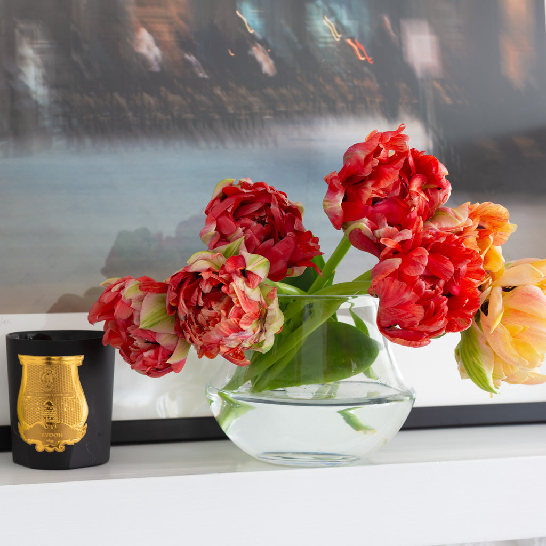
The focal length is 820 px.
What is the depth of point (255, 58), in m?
0.801
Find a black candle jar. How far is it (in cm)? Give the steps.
Position in the image: (59, 397)
Edges: (56, 330), (64, 468)
Apparent size = sqrt((64 - 56)^2 + (468 - 330)^2) = 138 px
Real size: about 11.3 cm
Depth = focal length * real size / apparent size = 820 * 11.3 / 138 = 67.1 cm
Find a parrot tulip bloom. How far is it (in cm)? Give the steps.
Position in the image: (384, 190)
Edges: (332, 224), (434, 157)
Apparent size = sqrt((434 - 332)^2 + (224 - 157)^2) = 122 px
Real size: about 8.9 cm
Depth = focal length * real size / apparent size = 820 * 8.9 / 122 = 59.8 cm
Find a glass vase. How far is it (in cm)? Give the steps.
Position in the image: (314, 387)
Edges: (224, 431), (390, 351)
Apparent size = sqrt((390 - 224)^2 + (431 - 351)^2) = 184 px
Real size: about 14.6 cm
Depth = focal length * real size / apparent size = 820 * 14.6 / 184 = 65.1 cm
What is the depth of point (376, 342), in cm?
66.4
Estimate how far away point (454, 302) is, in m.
0.571
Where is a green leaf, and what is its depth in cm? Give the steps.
Position in the image: (324, 358)
Edges: (253, 386), (373, 340)
Apparent size = sqrt((373 - 253)^2 + (386 - 340)^2) = 129 px
Real size: about 10.1 cm
Depth = focal length * real size / apparent size = 820 * 10.1 / 129 = 64.2 cm
